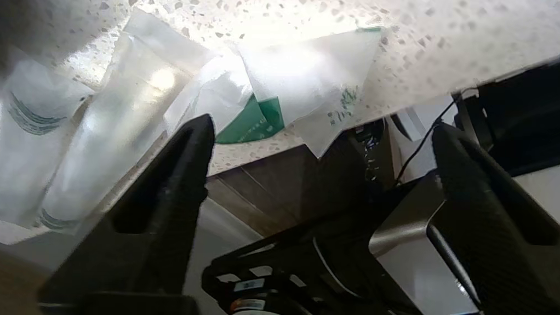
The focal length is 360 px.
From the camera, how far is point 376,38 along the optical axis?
0.14 m

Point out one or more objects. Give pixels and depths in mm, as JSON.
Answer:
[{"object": "counter", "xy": [438, 12], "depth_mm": 133}]

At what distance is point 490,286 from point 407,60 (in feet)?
0.33

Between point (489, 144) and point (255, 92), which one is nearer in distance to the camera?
point (255, 92)

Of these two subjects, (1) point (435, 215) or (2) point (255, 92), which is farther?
(1) point (435, 215)

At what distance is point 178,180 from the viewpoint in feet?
0.30

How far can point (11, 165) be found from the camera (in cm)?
21.8

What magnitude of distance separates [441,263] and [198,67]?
26.4cm

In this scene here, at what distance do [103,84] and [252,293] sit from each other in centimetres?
29.8

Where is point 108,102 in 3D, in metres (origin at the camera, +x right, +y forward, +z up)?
(-0.086, 0.179, 0.028)

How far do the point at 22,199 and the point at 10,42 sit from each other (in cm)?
13.7

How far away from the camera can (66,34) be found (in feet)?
0.52

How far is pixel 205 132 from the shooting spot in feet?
0.36

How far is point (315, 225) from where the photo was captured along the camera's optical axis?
36.3 cm

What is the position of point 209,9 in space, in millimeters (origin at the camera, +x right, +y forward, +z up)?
(-29, 142, 60)

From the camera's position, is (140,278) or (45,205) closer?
(140,278)

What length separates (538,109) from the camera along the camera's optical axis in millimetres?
289

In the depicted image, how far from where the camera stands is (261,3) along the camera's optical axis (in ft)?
0.45
